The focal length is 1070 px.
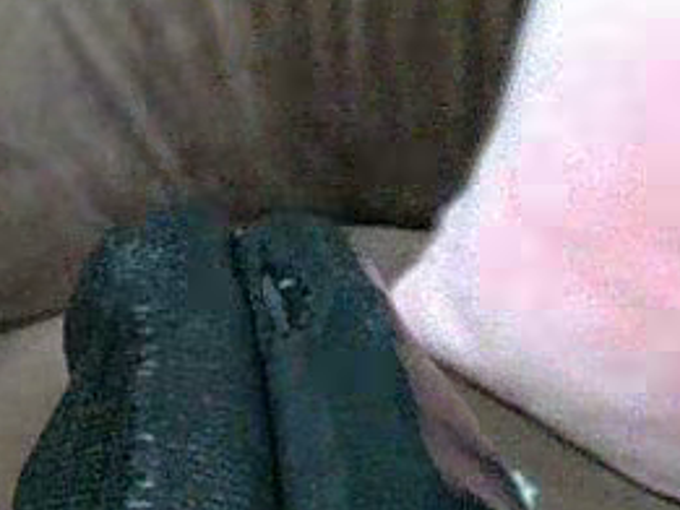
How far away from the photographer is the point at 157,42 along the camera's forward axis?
72.9cm

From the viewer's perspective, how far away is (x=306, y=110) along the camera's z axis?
0.756 m

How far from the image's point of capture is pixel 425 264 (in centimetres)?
64.9

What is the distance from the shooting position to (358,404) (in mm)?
65

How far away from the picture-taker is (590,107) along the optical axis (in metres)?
0.543

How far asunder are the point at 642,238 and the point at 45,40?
400 mm

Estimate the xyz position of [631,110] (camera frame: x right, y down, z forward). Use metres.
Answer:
(0.135, -0.068, 0.523)

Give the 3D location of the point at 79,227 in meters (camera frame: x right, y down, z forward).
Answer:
(-0.184, -0.019, 0.739)

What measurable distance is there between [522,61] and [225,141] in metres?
0.246

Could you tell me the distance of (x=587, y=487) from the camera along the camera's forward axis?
1.878 feet

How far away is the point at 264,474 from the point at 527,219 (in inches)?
20.28

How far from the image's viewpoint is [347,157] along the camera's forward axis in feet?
2.522

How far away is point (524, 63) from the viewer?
0.599 meters

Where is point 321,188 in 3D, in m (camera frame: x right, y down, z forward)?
(-0.014, -0.049, 0.792)

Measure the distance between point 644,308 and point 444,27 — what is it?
0.861 feet

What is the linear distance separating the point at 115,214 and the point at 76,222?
3.2 cm

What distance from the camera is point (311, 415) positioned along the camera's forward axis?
0.065m
